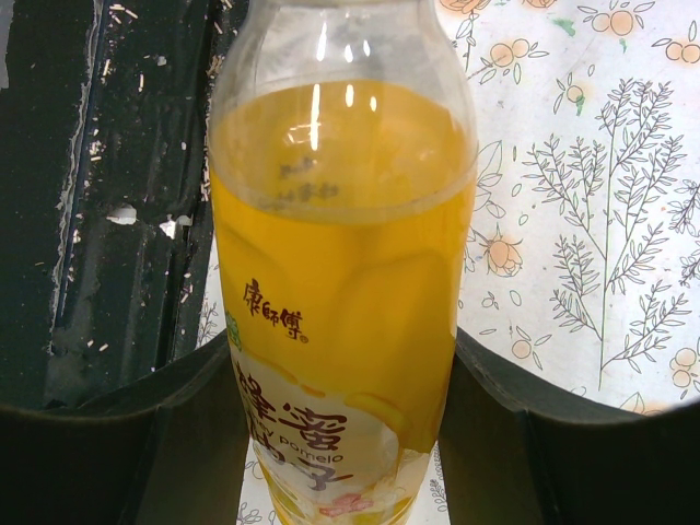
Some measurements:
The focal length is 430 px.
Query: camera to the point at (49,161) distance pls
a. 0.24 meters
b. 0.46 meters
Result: a
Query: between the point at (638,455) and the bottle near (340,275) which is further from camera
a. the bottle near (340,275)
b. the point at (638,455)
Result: a
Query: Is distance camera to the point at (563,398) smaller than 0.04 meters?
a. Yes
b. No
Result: b
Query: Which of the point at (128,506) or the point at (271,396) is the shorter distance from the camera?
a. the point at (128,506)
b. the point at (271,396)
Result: a
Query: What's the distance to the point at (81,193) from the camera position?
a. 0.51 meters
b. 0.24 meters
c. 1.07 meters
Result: b
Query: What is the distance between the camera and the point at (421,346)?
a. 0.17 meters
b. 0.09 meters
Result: b
